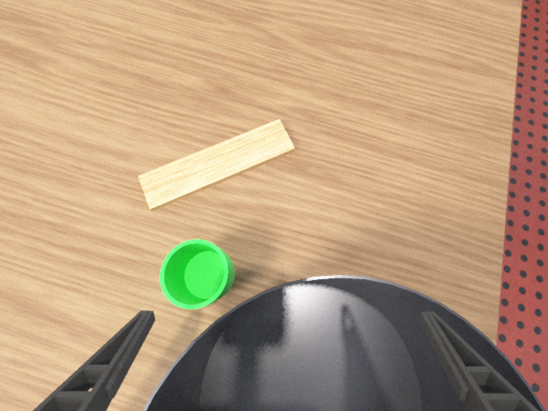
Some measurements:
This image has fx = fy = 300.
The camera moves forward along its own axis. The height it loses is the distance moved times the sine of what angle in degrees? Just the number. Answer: 76
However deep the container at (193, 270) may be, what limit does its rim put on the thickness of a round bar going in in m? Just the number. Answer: 0.039
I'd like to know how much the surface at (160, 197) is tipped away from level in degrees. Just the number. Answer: 0
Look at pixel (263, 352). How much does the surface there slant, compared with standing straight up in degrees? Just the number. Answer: 90
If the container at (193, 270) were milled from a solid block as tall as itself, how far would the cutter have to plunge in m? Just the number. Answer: 0.041
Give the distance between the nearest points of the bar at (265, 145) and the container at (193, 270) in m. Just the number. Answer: 0.047
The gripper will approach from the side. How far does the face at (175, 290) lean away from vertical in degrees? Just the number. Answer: 1
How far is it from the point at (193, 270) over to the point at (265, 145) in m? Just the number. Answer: 0.120
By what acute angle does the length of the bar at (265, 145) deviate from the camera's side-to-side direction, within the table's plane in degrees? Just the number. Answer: 25
